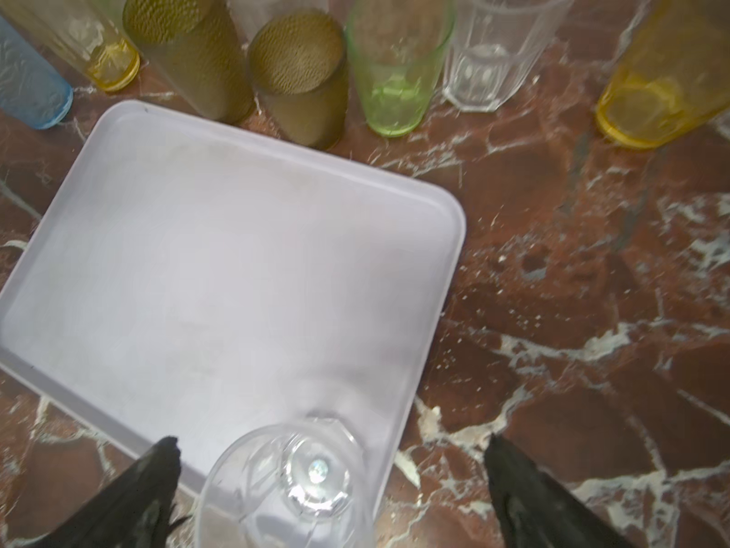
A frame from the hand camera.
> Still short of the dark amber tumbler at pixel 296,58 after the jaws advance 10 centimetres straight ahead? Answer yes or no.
Yes
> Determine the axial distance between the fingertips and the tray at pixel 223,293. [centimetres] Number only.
17.1
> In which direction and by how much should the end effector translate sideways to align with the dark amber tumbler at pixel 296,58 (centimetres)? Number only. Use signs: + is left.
+3.0
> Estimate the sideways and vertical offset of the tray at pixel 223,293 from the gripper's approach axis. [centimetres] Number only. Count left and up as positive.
(+9.5, -4.5)
